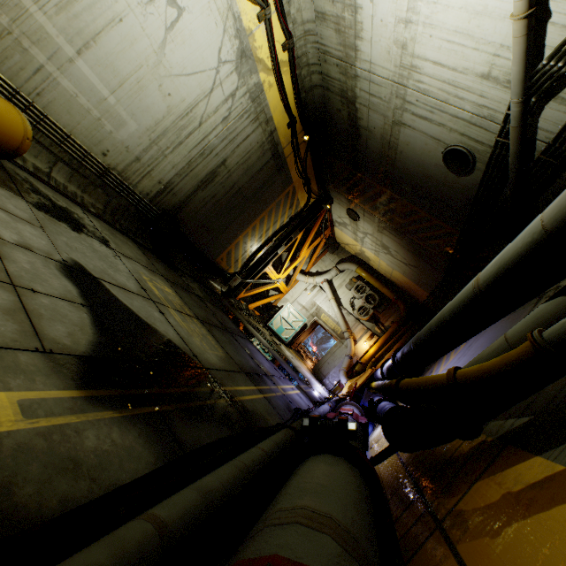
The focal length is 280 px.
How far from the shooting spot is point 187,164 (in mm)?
7633

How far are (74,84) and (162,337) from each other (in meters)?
4.98

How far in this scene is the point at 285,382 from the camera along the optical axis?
25.5ft

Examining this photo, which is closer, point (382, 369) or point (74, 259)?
point (74, 259)

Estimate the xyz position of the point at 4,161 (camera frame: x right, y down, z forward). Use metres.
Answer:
(-4.38, -1.92, 4.46)

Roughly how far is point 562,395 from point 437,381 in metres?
1.28

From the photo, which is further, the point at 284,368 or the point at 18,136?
the point at 284,368

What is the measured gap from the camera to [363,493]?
6.97 feet

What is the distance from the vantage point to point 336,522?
1.43 metres

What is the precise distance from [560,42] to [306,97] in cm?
631

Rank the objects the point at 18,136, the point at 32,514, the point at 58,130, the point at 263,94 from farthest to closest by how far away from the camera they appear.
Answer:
the point at 263,94 → the point at 58,130 → the point at 18,136 → the point at 32,514

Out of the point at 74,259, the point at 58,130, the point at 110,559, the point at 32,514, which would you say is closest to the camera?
the point at 110,559

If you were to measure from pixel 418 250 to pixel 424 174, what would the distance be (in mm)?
4265

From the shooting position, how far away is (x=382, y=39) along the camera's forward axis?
6227mm

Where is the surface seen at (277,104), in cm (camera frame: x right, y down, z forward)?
(-17, -531, 844)

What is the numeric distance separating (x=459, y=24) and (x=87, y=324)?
7.40 m

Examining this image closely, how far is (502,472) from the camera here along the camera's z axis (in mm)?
2561

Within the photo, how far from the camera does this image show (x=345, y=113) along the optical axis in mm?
8875

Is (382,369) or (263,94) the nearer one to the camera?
(382,369)

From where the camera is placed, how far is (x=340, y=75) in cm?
788

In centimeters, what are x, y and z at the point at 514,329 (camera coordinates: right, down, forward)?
(208, 42, 254)

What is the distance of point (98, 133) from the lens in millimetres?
5801

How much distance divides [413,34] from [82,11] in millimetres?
6007
